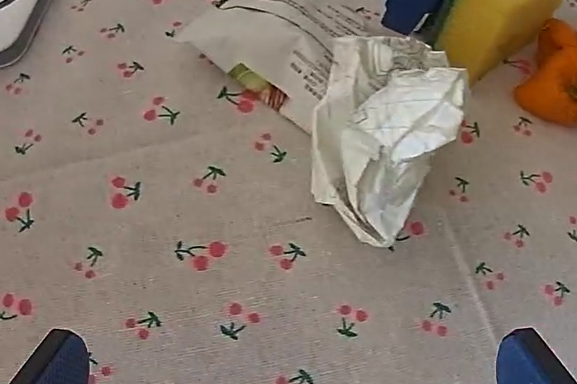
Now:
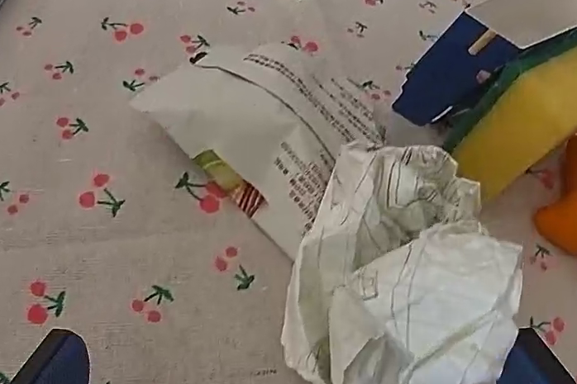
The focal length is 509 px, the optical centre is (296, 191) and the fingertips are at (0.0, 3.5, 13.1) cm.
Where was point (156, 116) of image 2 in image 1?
[195, 43]
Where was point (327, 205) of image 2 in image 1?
[331, 84]
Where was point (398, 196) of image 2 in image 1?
[381, 65]
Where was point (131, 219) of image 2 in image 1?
[185, 124]
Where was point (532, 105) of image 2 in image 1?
out of view
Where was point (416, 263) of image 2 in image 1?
[390, 90]
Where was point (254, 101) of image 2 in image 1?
[268, 25]
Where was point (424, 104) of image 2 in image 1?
[404, 16]
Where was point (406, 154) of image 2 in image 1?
[385, 40]
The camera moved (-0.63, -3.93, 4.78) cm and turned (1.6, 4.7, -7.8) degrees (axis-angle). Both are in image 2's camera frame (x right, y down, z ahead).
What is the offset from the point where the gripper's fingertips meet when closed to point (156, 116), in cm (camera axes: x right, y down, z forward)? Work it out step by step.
Same point in image 1: (195, 43)
Lens distortion: too large to triangulate
Depth by eye ≈ 16.1 cm
Right of the camera ≈ -4.6 cm
Down from the camera ≈ -2.4 cm
Offset = (right, down, depth) − fingertips = (-4.6, -2.4, 16.1) − (0.0, 3.5, 13.1) = (-4.6, -5.9, 3.0) cm
Would closing now pinch that exact spot? no
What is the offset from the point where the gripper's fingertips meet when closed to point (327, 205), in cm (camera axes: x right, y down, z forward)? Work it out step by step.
Same point in image 1: (331, 84)
Lens distortion: small
With the camera's turn undone = (331, 84) rotated by (-1.6, -4.7, 7.8) degrees = (302, 102)
Parallax in y = 102 − 205 = -103 px
Pixels from centre = 102 − 191 = -89 px
Depth = (focal length × move down − pixels from centre × move ahead) ÷ parallax = (509 × (-3.93) − (-89) × 4.78) ÷ (-103) = (-2000.37 − (-425.42)) ÷ (-103) = -1574.95 ÷ (-103) = 15.3 cm
Right of the camera = (x − centre x) × depth ÷ focal length = (327 − 296) × 15.3 ÷ 509 = 0.9 cm
Down from the camera = (y − centre y) × depth ÷ focal length = (205 − 191) × 15.3 ÷ 509 = 0.4 cm
Offset = (right, down, depth) − fingertips = (0.9, 0.4, 15.3) − (0.0, 3.5, 13.1) = (0.9, -3.1, 2.2) cm
Would closing now pinch that exact spot? no
